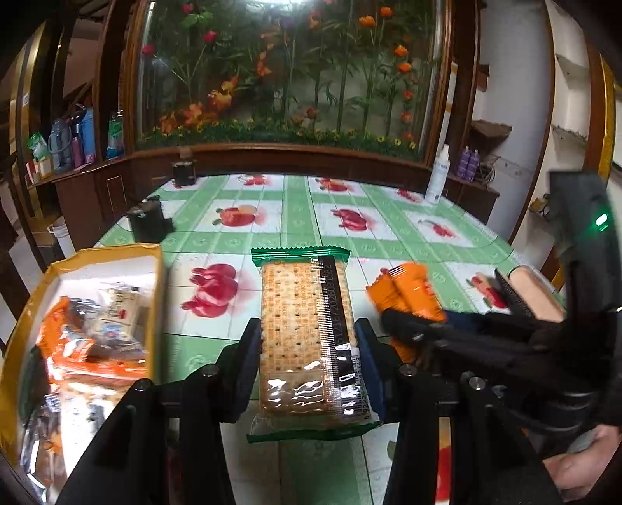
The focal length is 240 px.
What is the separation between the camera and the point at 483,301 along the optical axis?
0.929 ft

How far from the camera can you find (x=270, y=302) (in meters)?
0.121

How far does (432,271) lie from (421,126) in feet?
4.402

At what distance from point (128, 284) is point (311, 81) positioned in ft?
4.246

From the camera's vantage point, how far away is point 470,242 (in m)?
0.441

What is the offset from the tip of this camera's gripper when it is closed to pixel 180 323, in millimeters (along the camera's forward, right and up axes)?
(80, -129, -27)

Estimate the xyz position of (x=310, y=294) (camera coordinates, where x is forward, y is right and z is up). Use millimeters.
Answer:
(125, 1, -17)

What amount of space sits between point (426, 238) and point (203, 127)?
122.3 centimetres

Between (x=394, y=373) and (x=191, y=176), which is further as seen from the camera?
(x=191, y=176)

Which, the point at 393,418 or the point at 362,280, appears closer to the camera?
the point at 393,418

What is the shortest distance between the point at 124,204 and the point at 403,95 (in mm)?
1811

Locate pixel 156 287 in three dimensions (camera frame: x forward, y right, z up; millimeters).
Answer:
(188, -141, -24)

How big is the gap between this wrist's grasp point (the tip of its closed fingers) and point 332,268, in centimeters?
3.4

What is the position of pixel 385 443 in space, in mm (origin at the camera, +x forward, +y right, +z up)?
(137, 59, -140)

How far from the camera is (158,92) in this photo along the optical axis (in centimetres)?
88.3

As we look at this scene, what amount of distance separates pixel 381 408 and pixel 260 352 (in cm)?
5.9

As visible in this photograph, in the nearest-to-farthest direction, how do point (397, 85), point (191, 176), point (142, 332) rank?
point (142, 332)
point (191, 176)
point (397, 85)

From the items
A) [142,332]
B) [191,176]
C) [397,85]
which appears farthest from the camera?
[397,85]

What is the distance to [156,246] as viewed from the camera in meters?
0.234

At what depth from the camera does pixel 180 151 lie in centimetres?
48.6

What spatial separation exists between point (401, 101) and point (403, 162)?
401mm

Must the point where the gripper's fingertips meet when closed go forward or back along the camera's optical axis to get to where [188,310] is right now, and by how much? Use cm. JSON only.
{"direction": "forward", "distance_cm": 9.4}

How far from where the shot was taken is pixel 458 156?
1225 millimetres

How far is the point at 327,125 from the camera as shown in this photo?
1178 mm

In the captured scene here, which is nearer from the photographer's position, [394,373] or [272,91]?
[394,373]

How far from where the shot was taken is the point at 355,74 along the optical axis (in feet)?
3.337

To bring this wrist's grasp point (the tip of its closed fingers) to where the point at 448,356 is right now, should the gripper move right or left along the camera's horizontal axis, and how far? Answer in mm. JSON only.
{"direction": "right", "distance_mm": 58}
